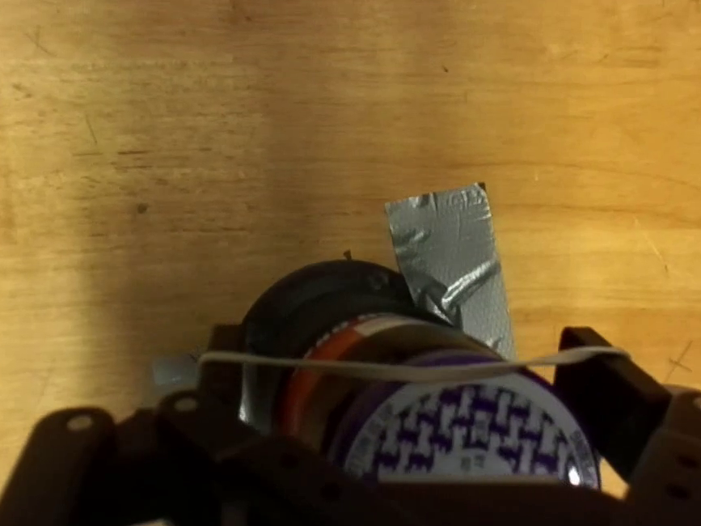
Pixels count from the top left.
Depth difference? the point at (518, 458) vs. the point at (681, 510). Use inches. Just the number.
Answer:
2.3
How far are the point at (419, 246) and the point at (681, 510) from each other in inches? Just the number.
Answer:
7.6
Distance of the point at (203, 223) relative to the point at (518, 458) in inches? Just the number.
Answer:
6.4
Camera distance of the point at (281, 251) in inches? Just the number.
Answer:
10.2
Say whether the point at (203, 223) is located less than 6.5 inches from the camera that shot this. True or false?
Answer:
False
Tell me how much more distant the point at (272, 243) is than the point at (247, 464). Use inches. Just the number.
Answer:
6.7
